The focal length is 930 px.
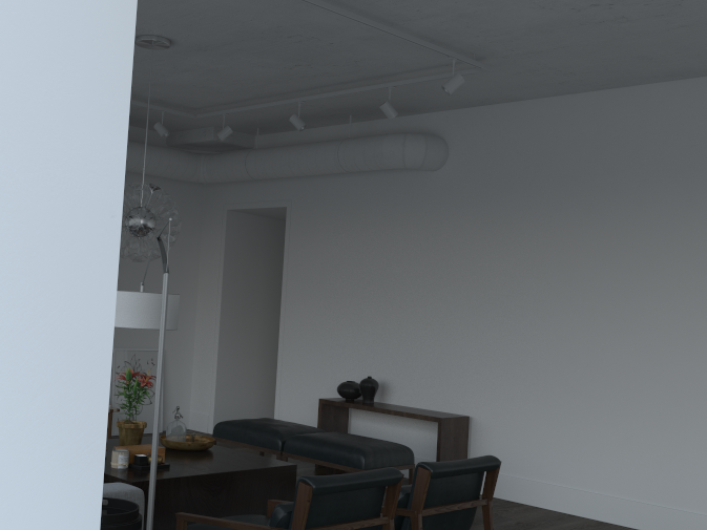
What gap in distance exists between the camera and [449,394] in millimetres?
7988

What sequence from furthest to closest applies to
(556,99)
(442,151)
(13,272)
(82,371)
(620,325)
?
(442,151) > (556,99) > (620,325) > (82,371) > (13,272)

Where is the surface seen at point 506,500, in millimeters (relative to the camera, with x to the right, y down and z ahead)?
(1210, 1866, 7534)

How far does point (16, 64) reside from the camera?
1.67 m

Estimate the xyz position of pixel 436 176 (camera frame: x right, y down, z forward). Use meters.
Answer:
(0.72, -0.78, 8.24)

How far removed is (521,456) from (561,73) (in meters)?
2.97

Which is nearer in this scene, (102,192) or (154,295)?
(102,192)

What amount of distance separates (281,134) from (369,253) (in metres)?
1.79

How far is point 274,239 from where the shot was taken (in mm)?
10661

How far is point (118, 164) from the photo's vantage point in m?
1.84

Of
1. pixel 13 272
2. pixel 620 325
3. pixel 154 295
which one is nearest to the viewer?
pixel 13 272

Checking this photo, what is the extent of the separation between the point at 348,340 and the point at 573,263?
239cm

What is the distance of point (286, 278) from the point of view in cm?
942

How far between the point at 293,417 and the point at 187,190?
283 centimetres

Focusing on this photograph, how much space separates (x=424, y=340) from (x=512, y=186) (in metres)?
1.54

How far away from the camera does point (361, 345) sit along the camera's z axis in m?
8.68

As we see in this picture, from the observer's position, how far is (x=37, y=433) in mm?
1710

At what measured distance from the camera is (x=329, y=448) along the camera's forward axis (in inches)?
269

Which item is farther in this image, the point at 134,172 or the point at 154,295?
the point at 134,172

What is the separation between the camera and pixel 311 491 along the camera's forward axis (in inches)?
160

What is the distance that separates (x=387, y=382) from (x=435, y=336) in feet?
2.23

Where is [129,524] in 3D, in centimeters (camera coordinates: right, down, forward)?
(-93, 108, 385)
